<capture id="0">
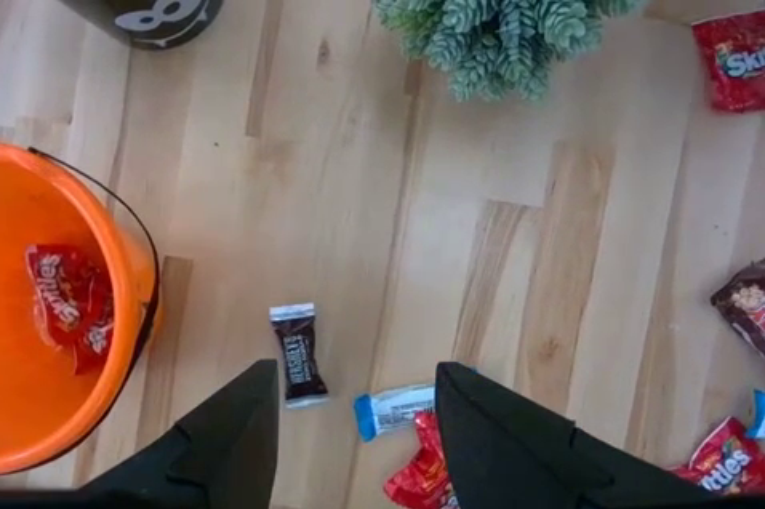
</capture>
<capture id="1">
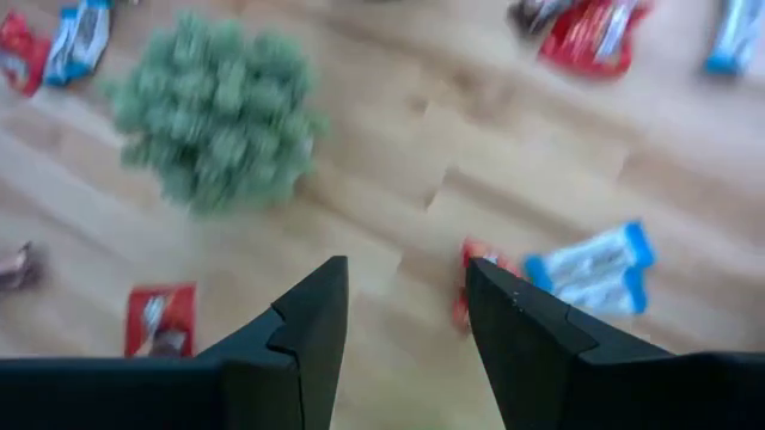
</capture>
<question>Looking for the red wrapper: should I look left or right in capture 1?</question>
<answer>left</answer>
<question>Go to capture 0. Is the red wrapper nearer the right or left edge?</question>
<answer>right</answer>
